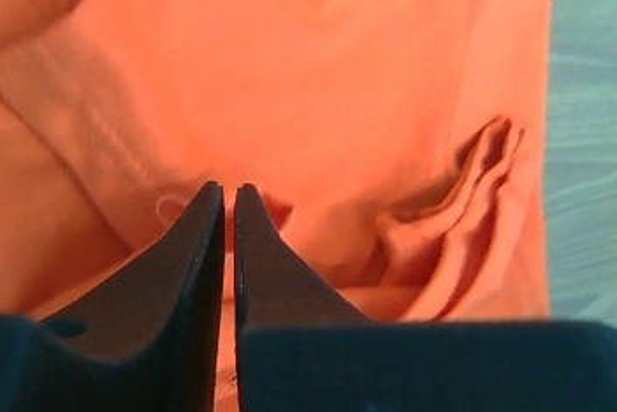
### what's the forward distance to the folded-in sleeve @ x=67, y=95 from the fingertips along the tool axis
Around 1.3in.

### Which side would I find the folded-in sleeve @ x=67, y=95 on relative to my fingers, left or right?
Left.

